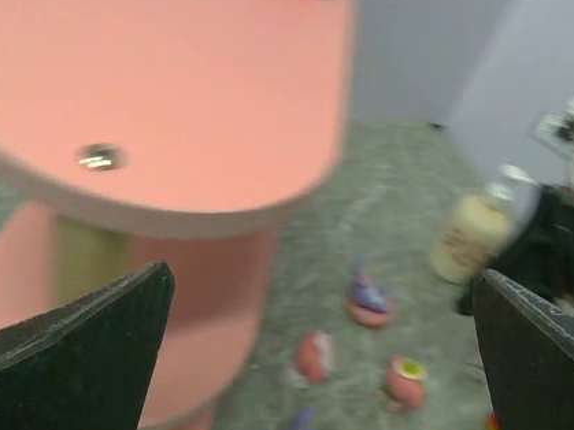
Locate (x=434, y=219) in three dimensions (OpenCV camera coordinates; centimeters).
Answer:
(24.4, 0.8, 86.6)

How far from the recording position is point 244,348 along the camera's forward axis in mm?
357

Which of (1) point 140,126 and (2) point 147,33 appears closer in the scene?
(1) point 140,126

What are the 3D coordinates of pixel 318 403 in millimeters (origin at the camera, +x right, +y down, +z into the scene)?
(34, 198, 564)

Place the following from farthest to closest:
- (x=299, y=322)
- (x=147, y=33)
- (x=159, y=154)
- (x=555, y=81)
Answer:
(x=555, y=81) → (x=299, y=322) → (x=147, y=33) → (x=159, y=154)

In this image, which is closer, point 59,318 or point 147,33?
point 59,318

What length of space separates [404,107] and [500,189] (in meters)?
0.430

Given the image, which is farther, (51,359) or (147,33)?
(147,33)

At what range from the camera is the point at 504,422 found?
0.375 feet

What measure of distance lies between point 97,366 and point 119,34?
0.198 meters

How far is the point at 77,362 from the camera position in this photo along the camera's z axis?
104 mm

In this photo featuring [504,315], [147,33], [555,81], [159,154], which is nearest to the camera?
[504,315]

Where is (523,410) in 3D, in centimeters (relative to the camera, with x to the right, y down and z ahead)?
(4.7, 3.8, 10.1)

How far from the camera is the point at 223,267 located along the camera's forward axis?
40.1 cm

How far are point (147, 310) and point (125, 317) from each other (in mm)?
13

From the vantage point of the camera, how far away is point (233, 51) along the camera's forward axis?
293mm

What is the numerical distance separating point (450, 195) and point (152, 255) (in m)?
0.671

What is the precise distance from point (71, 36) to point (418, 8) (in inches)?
30.61

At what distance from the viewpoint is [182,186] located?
0.674ft

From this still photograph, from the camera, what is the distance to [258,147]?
0.239 metres

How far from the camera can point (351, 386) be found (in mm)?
589

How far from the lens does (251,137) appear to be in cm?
24.2

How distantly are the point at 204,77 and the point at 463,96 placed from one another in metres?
0.938
